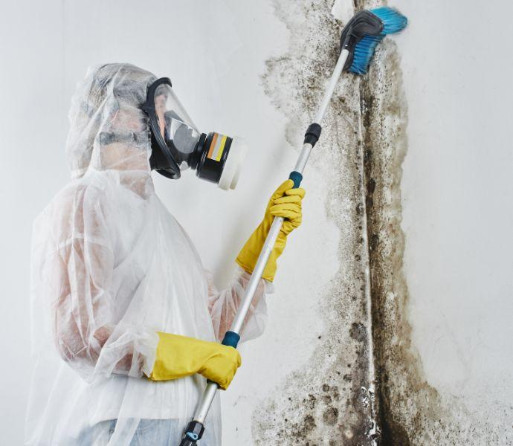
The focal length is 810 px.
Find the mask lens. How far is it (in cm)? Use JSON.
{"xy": [175, 124], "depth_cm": 179.5}
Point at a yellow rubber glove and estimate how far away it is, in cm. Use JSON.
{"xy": [257, 238], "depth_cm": 201.0}
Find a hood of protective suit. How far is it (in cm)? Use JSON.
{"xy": [109, 121], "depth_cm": 170.4}
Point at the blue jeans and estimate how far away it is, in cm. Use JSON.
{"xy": [141, 434], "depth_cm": 160.8}
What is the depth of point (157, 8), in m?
2.114
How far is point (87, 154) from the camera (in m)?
1.726
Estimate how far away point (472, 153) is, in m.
1.798
